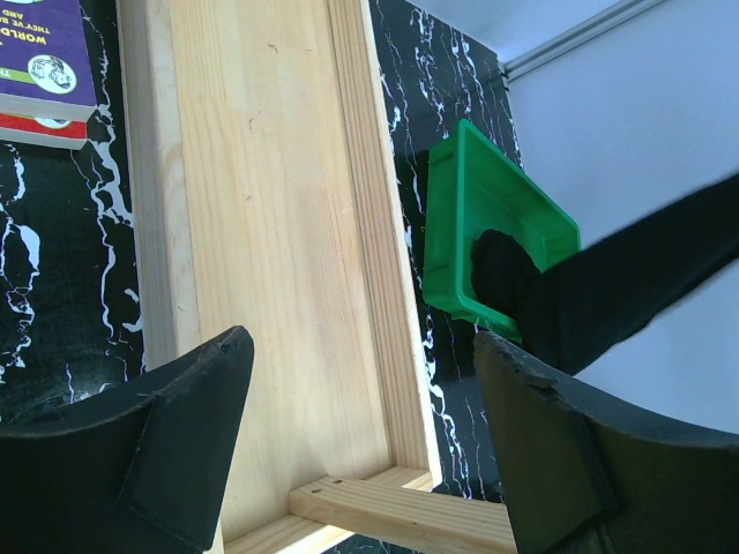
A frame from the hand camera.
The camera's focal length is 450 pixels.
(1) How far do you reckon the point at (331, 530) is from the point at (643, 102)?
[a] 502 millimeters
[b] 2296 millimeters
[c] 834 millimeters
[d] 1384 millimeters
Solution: c
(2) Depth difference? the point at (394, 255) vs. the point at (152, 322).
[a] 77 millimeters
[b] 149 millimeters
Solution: b
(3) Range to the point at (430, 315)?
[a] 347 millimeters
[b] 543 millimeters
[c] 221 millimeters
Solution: b
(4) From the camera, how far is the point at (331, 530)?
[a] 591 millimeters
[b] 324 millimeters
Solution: b
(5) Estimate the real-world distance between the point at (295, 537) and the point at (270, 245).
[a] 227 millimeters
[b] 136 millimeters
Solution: a
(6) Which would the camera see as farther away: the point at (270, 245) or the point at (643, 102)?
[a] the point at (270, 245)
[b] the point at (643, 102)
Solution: b
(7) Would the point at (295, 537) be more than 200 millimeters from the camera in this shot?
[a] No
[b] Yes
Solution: b
